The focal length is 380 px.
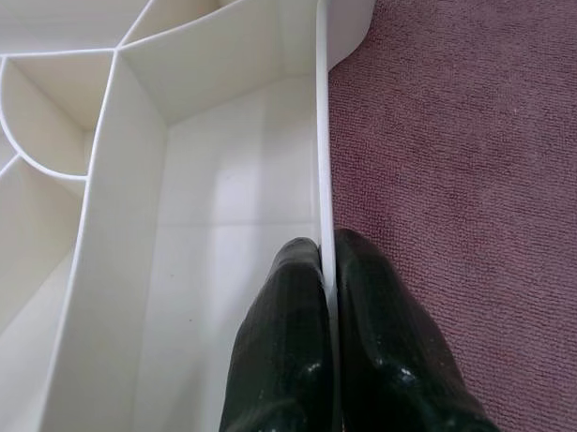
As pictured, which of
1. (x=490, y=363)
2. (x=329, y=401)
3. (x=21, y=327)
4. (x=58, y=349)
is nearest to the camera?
(x=329, y=401)

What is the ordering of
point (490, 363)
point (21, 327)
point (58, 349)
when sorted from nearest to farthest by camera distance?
point (58, 349)
point (490, 363)
point (21, 327)

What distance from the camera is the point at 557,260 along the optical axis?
0.392ft

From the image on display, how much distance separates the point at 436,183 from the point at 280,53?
7.6 cm

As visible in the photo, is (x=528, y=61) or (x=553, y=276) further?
(x=528, y=61)

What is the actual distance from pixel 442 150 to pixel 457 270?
0.04m

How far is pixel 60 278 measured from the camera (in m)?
0.14

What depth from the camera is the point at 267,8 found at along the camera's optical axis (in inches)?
4.96

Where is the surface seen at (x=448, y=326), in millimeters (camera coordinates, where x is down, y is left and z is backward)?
(34, -49, -116)

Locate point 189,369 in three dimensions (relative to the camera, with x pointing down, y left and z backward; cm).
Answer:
(4.7, 3.0, -11.6)

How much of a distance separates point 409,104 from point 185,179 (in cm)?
9.3

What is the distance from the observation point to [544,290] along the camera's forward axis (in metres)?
0.12

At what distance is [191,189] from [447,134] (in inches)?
3.90

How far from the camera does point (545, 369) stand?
108mm

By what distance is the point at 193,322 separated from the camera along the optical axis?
4.82 inches

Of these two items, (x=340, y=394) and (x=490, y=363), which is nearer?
(x=340, y=394)

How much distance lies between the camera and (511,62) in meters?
0.15

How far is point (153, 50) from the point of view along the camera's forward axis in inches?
5.13

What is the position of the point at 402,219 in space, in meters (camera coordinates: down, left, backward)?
(0.001, -0.039, -0.131)

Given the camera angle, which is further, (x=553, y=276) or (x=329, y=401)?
(x=553, y=276)

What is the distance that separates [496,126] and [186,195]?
0.12m

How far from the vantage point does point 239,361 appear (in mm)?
63
